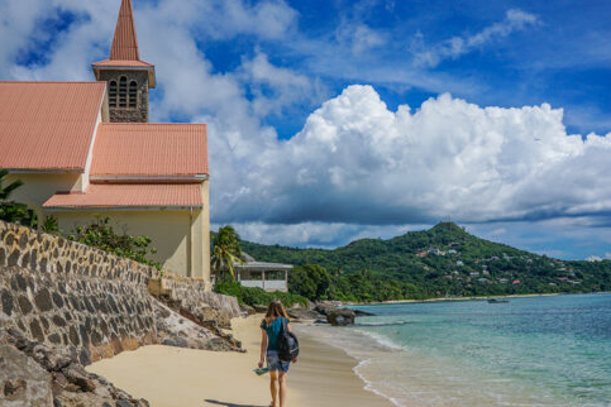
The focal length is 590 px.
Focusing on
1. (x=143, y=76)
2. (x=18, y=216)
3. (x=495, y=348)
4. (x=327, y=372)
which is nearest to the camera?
(x=327, y=372)

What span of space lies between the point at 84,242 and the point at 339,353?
371 inches

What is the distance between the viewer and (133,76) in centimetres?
3523

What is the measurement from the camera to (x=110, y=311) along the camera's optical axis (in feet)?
32.7

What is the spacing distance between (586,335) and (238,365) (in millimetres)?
25523

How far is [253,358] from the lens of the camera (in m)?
13.1

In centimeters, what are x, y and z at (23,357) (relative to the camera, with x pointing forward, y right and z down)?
(406, -192, 105)

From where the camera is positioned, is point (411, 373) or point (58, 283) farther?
point (411, 373)

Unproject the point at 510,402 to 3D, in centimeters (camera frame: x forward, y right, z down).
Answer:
(1044, 370, 360)

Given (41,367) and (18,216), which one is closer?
(41,367)

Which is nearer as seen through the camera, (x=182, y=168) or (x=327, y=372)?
(x=327, y=372)

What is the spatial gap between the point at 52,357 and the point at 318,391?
6.70 meters

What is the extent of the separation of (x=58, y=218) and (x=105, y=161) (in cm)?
453

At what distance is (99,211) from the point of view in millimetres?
23091

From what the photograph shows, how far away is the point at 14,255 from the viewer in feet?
23.7

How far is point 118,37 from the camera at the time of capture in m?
37.2

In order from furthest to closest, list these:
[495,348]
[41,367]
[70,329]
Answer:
[495,348], [70,329], [41,367]

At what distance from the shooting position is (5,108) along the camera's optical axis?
26944mm

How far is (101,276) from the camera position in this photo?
10.8 metres

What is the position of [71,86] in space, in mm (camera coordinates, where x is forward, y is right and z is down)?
(28900, -11268, -5630)

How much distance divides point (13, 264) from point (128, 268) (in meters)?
5.71

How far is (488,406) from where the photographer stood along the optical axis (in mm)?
9936

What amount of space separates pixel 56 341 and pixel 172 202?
16.4 meters
